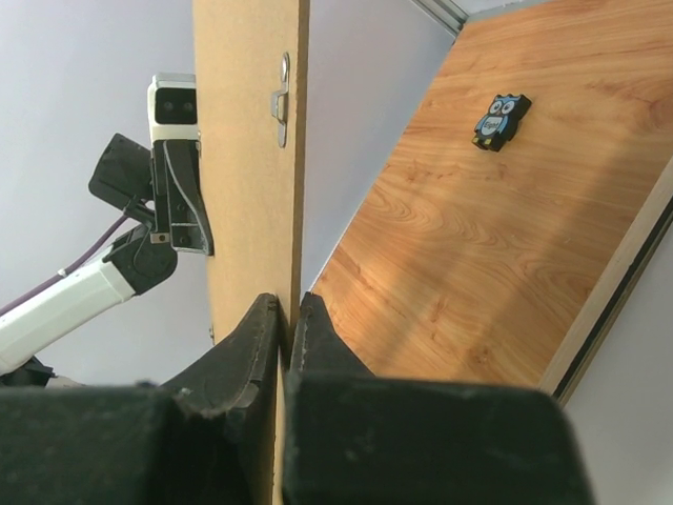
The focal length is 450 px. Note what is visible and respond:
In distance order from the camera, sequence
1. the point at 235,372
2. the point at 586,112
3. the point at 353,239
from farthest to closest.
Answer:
1. the point at 353,239
2. the point at 586,112
3. the point at 235,372

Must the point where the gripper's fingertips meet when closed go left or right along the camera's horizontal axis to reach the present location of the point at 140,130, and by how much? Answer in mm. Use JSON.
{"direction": "left", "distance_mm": 319}

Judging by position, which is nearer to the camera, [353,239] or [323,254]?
[353,239]

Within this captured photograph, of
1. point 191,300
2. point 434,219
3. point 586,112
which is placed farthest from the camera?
point 191,300

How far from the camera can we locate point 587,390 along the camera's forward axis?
32.3cm

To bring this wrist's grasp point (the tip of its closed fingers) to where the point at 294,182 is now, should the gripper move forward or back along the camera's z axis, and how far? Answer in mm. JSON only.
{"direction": "back", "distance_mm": 38}

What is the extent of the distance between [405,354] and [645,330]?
28.0 cm

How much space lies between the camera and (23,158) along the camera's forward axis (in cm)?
70.5

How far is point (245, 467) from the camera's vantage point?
0.212 feet

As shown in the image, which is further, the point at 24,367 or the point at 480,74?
the point at 480,74

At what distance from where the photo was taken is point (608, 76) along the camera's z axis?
0.478m

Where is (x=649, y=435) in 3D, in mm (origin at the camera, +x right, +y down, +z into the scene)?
(189, 111, 287)

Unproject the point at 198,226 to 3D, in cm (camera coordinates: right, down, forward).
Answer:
(-11.7, -2.2, 37.3)

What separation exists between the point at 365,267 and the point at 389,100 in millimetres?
352

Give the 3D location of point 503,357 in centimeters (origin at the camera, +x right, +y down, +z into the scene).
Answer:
(15.5, 9.8, 43.5)

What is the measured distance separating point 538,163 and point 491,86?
19.2 centimetres

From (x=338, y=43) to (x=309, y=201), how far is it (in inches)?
11.40

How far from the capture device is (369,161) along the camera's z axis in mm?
893

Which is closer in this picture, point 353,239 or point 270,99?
point 270,99

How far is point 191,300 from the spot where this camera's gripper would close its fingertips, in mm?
782

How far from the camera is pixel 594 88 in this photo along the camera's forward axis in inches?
19.06

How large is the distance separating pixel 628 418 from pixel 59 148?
820 millimetres

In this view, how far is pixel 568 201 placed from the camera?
45.1cm

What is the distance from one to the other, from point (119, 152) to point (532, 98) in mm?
480

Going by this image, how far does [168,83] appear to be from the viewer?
38.7 centimetres

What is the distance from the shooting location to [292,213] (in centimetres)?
11.4

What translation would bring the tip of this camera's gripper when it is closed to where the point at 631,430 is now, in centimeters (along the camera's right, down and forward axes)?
(20.1, 9.4, 14.6)
